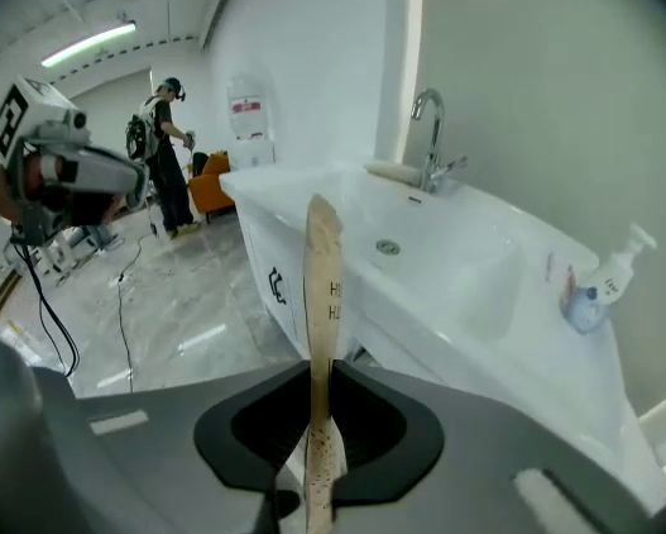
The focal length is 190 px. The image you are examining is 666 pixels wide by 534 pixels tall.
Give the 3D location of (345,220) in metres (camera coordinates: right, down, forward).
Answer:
(0.042, -0.153, 0.624)

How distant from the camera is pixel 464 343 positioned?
0.462 feet

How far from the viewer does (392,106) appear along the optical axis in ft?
1.887

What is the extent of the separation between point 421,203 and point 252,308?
3.393 ft

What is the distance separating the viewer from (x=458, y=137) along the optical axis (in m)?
0.525

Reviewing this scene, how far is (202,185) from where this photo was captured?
1.771 metres

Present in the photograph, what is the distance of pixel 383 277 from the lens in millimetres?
201

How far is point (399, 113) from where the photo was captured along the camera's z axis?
611 mm

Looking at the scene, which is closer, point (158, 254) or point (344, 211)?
point (344, 211)

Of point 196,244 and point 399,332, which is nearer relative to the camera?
point 399,332

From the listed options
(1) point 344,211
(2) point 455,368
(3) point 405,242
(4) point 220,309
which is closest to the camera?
(2) point 455,368

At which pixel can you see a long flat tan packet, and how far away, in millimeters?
(321, 330), 101 millimeters

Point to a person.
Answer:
(168,156)

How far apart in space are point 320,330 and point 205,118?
4.582 m

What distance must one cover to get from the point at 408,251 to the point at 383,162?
1.129 ft

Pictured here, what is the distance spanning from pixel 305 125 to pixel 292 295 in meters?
0.932

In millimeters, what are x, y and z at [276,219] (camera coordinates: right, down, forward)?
(-101, -84, 325)

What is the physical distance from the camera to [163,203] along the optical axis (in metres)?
1.553

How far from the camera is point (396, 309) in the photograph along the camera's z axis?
0.182 metres
